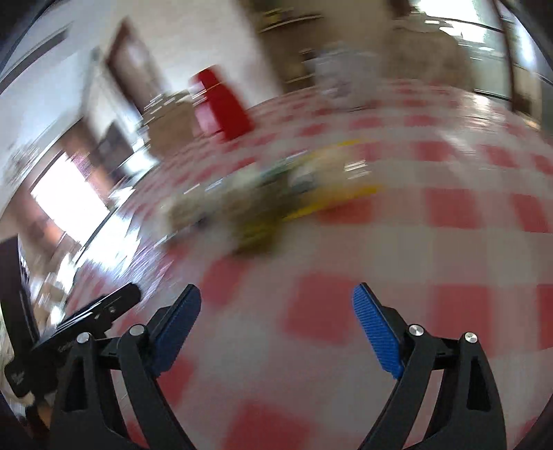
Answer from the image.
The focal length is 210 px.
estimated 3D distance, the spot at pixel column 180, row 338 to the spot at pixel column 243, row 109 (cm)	61.2
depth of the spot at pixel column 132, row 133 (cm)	226.7
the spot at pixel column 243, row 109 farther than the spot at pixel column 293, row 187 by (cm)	31.5
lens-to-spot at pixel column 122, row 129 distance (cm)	232.5
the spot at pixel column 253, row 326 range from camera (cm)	16.8
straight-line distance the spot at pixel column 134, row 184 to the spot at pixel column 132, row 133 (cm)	77.3
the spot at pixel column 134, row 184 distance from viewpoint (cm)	263.5
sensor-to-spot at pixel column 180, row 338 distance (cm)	8.0
